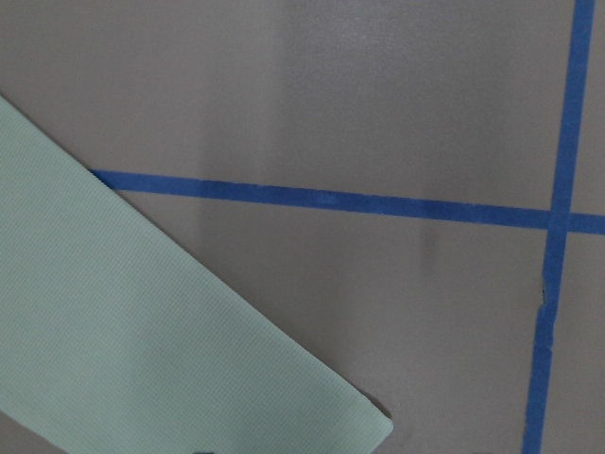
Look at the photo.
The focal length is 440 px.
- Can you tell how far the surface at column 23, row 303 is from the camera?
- Roughly 0.251 m
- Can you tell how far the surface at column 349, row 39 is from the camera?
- Roughly 0.232 m
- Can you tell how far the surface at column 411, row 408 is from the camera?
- Roughly 0.237 m
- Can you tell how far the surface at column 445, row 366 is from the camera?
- Roughly 0.235 m
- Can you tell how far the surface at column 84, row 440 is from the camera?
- Roughly 0.251 m
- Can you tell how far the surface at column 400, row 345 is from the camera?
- Roughly 0.236 m
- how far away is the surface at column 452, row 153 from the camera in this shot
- Roughly 0.230 m
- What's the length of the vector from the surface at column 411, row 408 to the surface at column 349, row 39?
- Roughly 0.201 m
